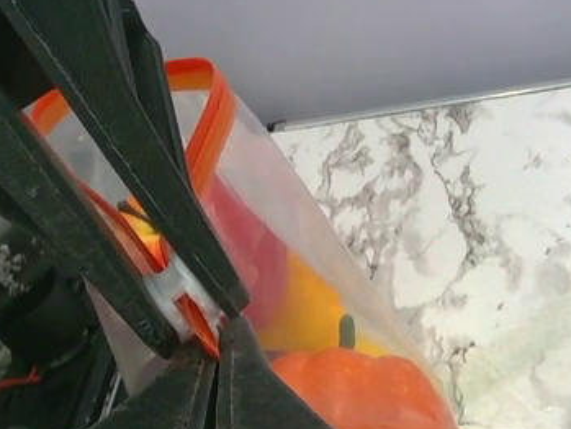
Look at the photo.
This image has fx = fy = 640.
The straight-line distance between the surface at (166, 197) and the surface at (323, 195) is 42cm.
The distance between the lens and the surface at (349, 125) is 59cm.
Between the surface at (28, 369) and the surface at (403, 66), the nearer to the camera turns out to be the surface at (28, 369).
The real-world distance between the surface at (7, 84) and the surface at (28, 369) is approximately 40cm.
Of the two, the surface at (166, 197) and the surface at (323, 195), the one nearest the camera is the surface at (166, 197).
